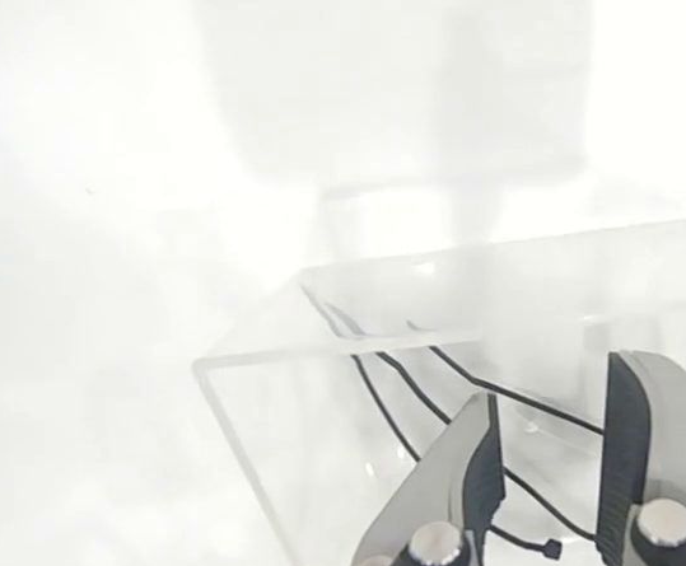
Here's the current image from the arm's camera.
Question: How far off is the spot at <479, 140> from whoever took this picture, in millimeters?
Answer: 116 millimeters

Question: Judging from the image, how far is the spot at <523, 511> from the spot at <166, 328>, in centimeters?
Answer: 9.7 centimeters

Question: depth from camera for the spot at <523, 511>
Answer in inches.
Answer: 5.5 inches

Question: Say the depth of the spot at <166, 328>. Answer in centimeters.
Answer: 15.0 centimeters

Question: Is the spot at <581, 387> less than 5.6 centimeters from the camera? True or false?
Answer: false

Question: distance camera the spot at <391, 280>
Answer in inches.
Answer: 5.1 inches

